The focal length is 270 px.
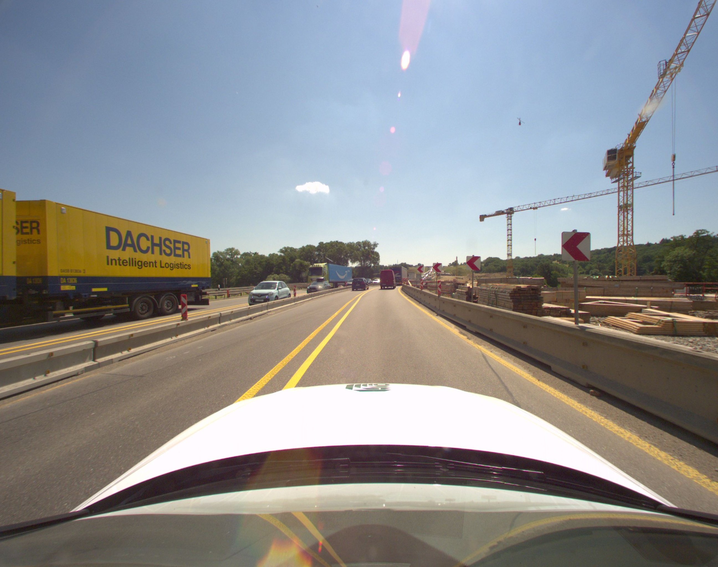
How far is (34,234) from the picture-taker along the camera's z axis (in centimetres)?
750

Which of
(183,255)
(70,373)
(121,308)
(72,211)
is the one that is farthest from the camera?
(183,255)

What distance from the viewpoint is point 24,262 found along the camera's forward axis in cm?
728

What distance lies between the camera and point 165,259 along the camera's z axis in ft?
40.3

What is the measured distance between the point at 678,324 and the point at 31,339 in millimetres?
20165

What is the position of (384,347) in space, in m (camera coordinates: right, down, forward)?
(0.49, 1.52, 6.33)

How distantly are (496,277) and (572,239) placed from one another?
66.9ft

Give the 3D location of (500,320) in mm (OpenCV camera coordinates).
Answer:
(3291, 917, 6460)

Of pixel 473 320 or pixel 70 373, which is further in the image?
pixel 473 320

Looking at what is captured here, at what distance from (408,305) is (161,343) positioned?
12.1 m

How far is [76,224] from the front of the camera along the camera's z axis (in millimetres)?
8638

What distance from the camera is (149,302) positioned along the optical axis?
11505mm

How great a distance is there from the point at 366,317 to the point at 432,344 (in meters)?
4.89

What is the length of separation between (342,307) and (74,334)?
34.3 ft

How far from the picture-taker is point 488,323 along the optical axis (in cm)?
716

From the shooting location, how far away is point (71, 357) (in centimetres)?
446

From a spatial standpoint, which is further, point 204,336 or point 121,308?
point 121,308

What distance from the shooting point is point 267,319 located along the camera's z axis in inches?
431

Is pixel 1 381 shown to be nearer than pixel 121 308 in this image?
Yes

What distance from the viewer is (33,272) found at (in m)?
7.46

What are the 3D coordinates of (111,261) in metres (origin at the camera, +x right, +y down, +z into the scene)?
(-9.13, -0.74, 9.71)

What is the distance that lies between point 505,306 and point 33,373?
45.8 feet

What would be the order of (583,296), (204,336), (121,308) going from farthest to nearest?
(583,296)
(121,308)
(204,336)
